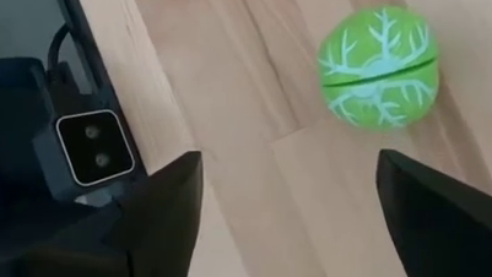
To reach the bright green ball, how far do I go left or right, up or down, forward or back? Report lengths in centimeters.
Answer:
right 3.8 cm / up 2.0 cm / forward 5.3 cm
